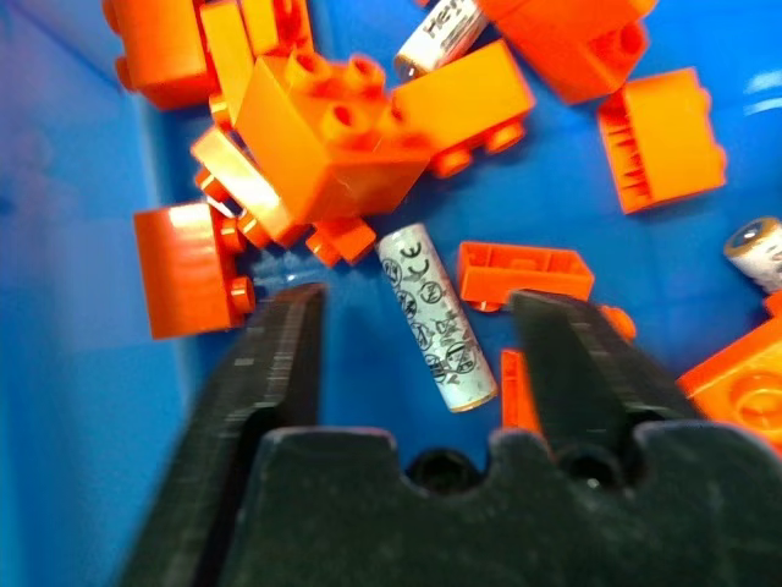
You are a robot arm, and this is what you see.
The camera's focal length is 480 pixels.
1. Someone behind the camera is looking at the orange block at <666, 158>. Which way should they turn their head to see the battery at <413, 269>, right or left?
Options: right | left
left
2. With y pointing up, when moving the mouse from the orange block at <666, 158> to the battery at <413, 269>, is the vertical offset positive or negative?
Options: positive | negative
negative
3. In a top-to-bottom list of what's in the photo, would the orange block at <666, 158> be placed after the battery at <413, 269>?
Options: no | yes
no
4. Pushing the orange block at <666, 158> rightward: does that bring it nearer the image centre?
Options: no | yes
no
